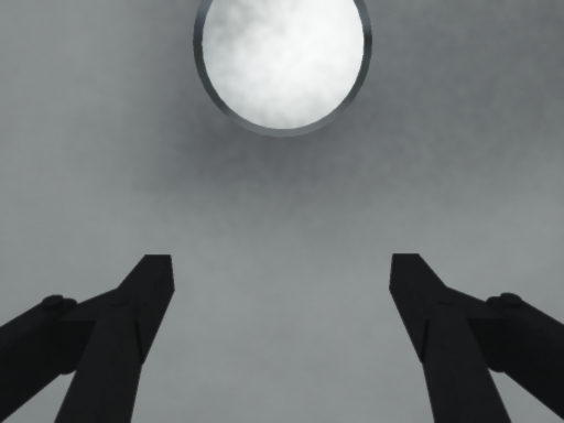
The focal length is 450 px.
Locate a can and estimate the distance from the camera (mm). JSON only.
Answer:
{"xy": [282, 61], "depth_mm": 162}

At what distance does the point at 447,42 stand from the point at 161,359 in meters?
0.31

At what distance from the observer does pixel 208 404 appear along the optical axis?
0.38m

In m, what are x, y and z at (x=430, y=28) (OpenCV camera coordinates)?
(0.090, -0.112, 0.272)

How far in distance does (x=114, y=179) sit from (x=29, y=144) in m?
0.06

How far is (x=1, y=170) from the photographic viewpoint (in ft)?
0.99

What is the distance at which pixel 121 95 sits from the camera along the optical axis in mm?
284

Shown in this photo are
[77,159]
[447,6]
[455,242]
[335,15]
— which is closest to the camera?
[335,15]

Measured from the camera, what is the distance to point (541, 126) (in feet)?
0.97

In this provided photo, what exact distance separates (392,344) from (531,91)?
21.1cm

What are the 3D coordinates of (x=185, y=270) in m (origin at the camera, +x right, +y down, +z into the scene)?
(-0.072, 0.044, 0.333)

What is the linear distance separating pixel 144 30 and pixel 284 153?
0.12m

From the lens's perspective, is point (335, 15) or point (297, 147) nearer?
point (335, 15)

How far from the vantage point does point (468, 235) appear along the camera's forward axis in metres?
0.33

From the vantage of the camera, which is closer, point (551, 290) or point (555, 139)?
point (555, 139)

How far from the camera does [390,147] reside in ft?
0.98

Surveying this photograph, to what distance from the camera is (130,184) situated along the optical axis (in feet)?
1.01

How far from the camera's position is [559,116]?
294 millimetres
